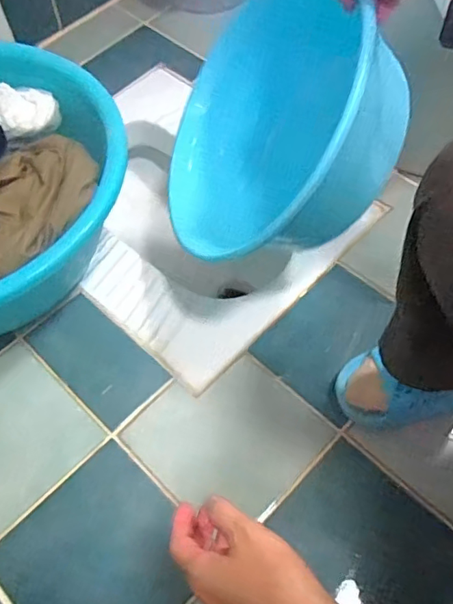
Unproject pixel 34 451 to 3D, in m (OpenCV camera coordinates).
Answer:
(-0.235, 0.182, 0.619)

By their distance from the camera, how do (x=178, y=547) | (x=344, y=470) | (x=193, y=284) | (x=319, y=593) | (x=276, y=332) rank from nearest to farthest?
(x=319, y=593), (x=178, y=547), (x=344, y=470), (x=276, y=332), (x=193, y=284)

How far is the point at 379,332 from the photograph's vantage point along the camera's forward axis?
710 millimetres

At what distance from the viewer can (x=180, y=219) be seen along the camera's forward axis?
65.7 cm

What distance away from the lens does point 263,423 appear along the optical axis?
2.129 ft

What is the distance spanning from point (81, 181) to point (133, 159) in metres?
0.409

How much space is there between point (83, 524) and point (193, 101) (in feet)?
1.705

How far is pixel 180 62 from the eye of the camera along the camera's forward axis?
1081 mm

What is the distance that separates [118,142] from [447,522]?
0.600m

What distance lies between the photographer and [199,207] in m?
0.667

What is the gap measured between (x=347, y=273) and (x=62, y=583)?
533 millimetres

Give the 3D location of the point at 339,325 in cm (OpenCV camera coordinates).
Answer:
(15.1, 3.3, 71.8)

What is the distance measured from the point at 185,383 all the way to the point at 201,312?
0.107m

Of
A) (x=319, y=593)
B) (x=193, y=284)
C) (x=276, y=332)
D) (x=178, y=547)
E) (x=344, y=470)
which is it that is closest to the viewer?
(x=319, y=593)

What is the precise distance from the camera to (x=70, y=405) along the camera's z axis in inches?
25.63

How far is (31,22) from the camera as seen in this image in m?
0.982

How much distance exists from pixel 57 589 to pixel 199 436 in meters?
0.226

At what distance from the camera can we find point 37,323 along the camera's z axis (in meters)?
0.712

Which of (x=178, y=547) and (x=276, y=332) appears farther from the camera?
(x=276, y=332)

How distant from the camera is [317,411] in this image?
654 mm

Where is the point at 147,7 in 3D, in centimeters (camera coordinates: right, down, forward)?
(-16.9, -61.7, 109.9)

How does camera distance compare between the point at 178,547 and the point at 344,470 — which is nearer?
the point at 178,547

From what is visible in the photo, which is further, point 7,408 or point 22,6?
point 22,6
